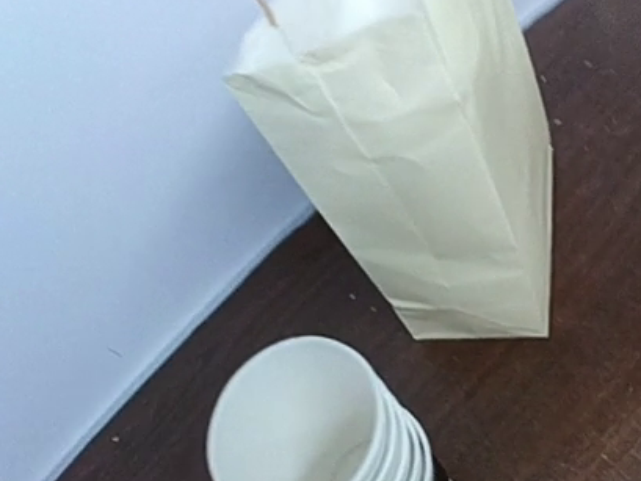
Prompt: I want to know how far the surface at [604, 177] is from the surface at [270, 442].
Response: Close to 37.3 centimeters.

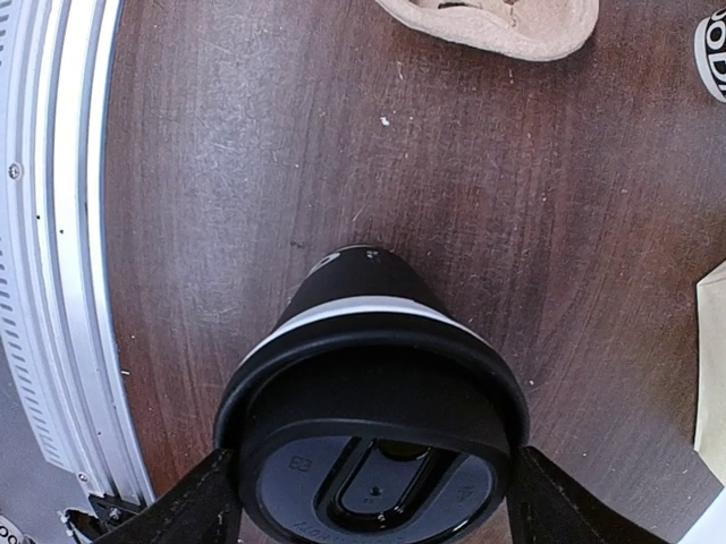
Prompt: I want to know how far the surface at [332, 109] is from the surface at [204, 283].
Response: Close to 11.6 centimeters.

